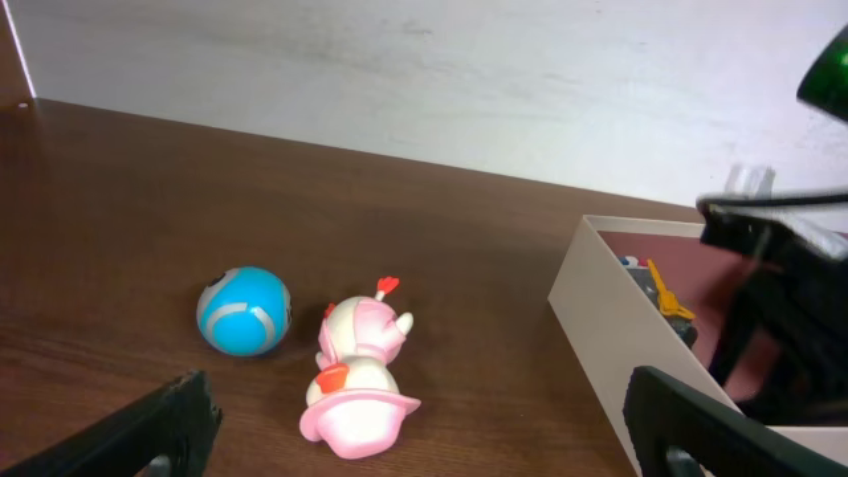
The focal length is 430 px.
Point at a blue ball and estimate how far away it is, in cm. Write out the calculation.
Position in the image: (244, 309)
Opposite edges: (196, 311), (290, 311)
Span in the image = 290 - 196 = 94 px
True span ≈ 5.6 cm
Distance from the camera = focal length * true span / span in the image = 430 * 5.6 / 94 = 25.6 cm
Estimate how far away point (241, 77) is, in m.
0.57
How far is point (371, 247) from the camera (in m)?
0.43
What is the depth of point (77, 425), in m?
0.24
